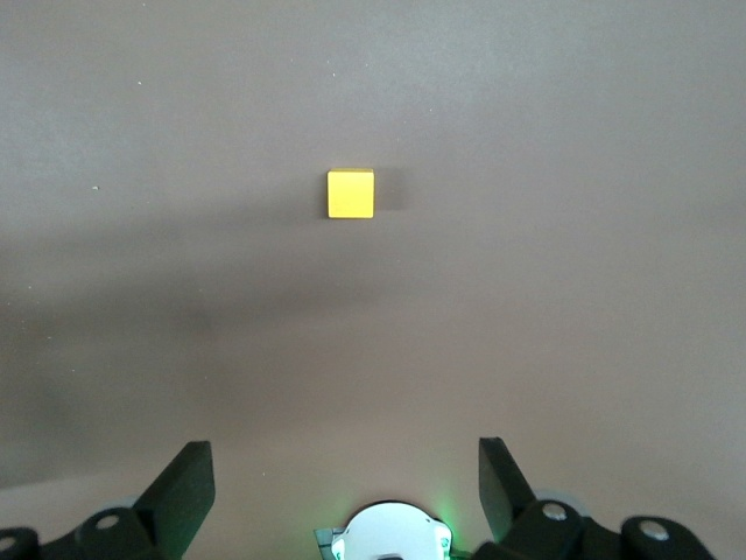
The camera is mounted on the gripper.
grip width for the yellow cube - 4.9 cm
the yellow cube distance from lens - 48.5 cm
